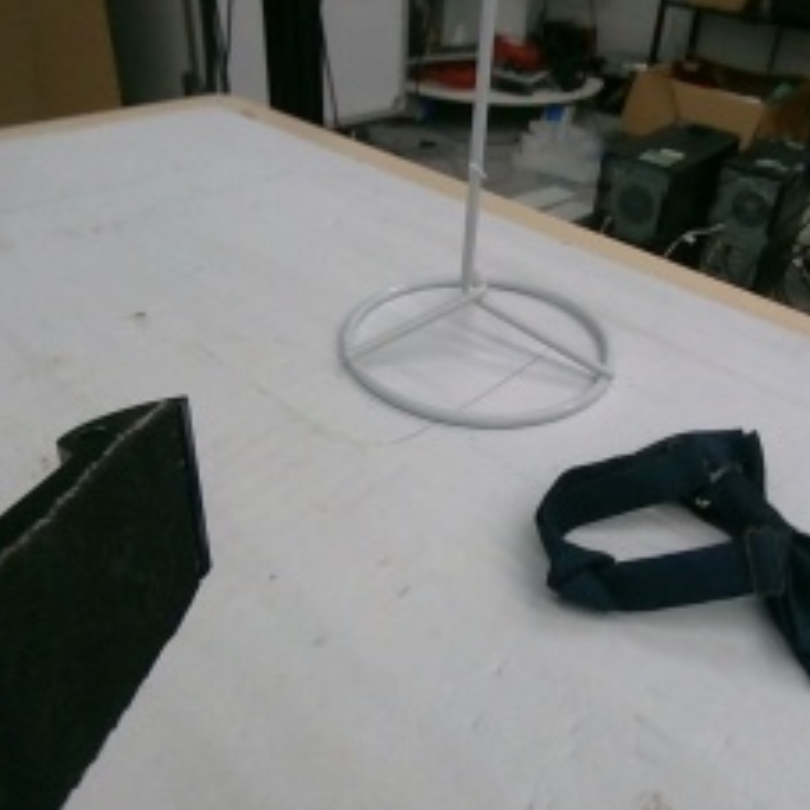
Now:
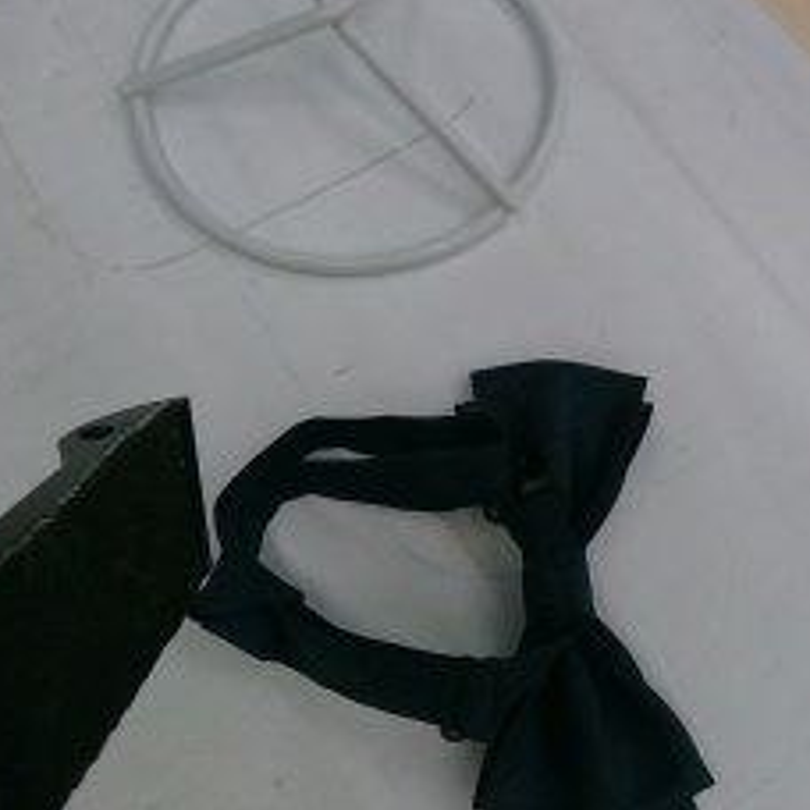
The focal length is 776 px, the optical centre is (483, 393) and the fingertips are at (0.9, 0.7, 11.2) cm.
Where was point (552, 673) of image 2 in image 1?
[792, 556]
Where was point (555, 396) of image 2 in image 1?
[700, 437]
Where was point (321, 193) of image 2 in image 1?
[489, 393]
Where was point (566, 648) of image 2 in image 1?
[792, 538]
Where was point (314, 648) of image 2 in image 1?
[637, 583]
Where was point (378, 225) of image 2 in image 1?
[533, 400]
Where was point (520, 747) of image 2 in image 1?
[800, 609]
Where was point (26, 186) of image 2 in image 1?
[296, 415]
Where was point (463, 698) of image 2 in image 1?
[760, 556]
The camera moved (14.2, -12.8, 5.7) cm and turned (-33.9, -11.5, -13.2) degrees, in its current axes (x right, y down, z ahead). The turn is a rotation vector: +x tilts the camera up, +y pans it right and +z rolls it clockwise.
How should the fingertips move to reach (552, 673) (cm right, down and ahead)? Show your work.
Same point in image 1: (792, 556)
Lens distortion: small
Corrected for the turn = (792, 556) rotated by (33.9, 11.5, 13.2) degrees = (1009, 174)
Disparity in y = 174 - 673 = -499 px
Pixels from centre = 174 - 393 = -219 px
Depth = (focal length × move down - pixels from centre × move ahead) / disparity = (776 × (-12.8) - (-219) × 5.7) / (-499) = (-9932.8 - (-1248.3)) / (-499) = -8684.5 / (-499) = 17.4 cm
Right of the camera = (x - centre x) × depth / focal length = (552 - 483) × 17.4 / 776 = 1.5 cm
Down from the camera = (y - centre y) × depth / focal length = (673 - 393) × 17.4 / 776 = 6.3 cm
Offset = (right, down, depth) - fingertips = (1.5, 6.3, 17.4) - (0.9, 0.7, 11.2) = (0.6, 5.6, 6.2) cm
Between the fingers? no
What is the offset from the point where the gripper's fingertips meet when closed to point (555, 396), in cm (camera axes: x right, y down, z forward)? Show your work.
Same point in image 1: (700, 437)
Lens distortion: small
Corrected for the turn = (700, 437) rotated by (33.9, 11.5, 13.2) degrees = (971, 5)
Disparity in x = 971 - 555 = 416 px
Pixels from centre = 971 - 483 = 488 px
Depth = (focal length × move right - pixels from centre × move ahead) / disparity = (776 × 14.2 - 488 × 5.7) / 416 = (11019.2 - 2781.6) / 416 = 8237.6 / 416 = 19.8 cm
Right of the camera = (x - centre x) × depth / focal length = (555 - 483) × 19.8 / 776 = 1.8 cm
Down from the camera = (y - centre y) × depth / focal length = (396 - 393) × 19.8 / 776 = 0.1 cm
Offset = (right, down, depth) - fingertips = (1.8, 0.1, 19.8) - (0.9, 0.7, 11.2) = (0.9, -0.6, 8.6) cm
Between the fingers? no
